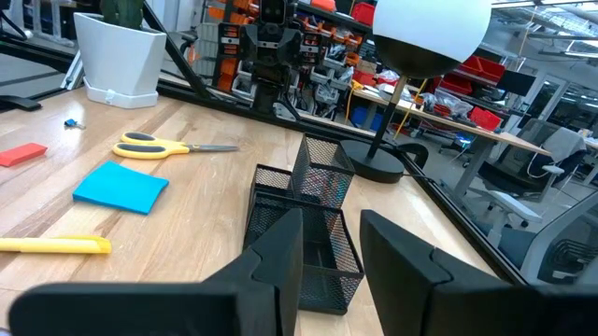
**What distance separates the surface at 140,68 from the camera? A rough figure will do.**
54 cm.

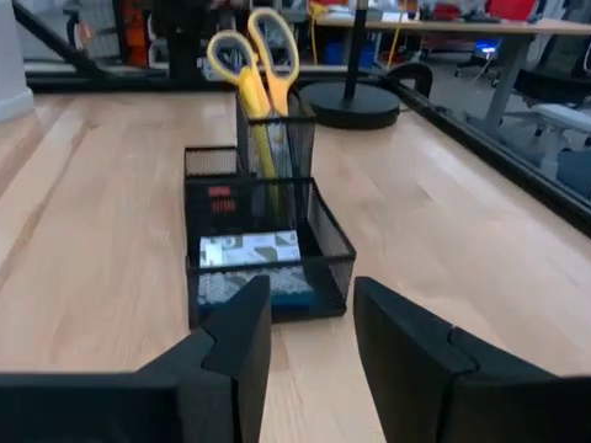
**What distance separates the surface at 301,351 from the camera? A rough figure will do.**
25 cm.

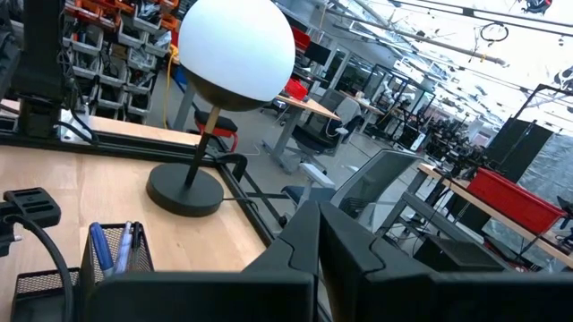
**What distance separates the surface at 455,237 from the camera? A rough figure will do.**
231 cm.

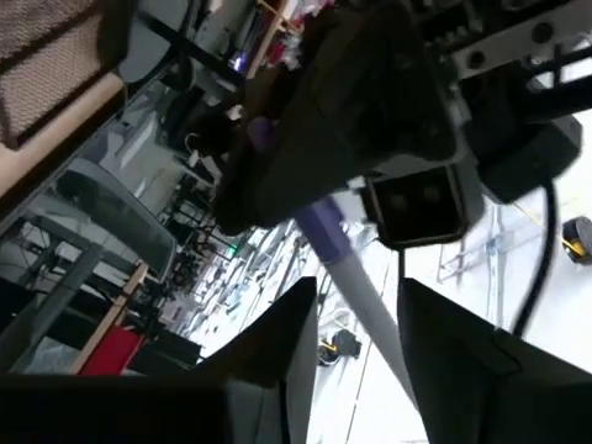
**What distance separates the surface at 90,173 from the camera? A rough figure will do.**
146 cm.

